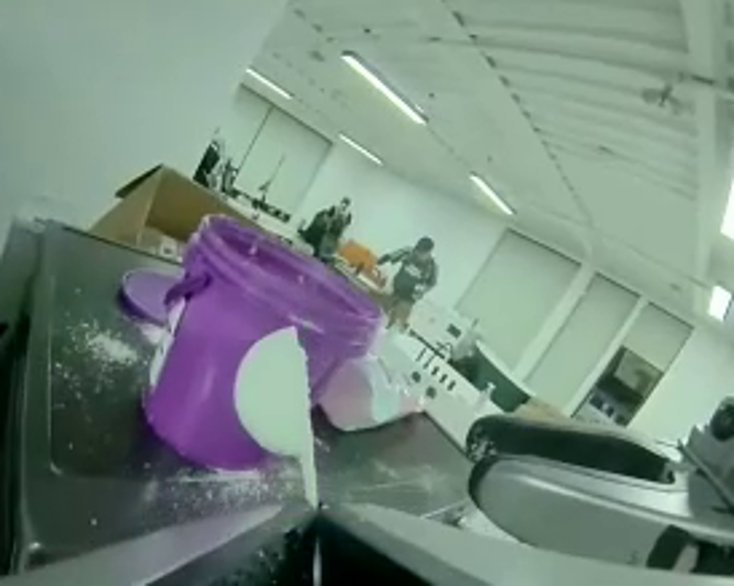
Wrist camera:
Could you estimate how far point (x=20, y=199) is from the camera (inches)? It's about 44.5 in away.
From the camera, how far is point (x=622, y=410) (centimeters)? The depth is 467.6 cm.
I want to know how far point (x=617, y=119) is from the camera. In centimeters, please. 248.5 cm or so.
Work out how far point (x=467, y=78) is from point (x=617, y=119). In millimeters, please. 1205 mm or so.
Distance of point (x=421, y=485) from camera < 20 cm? No
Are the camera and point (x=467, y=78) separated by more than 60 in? Yes
